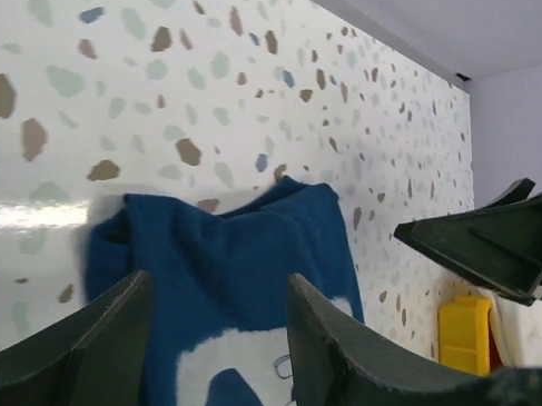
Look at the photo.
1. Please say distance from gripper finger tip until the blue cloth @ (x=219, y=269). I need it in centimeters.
11.1 cm
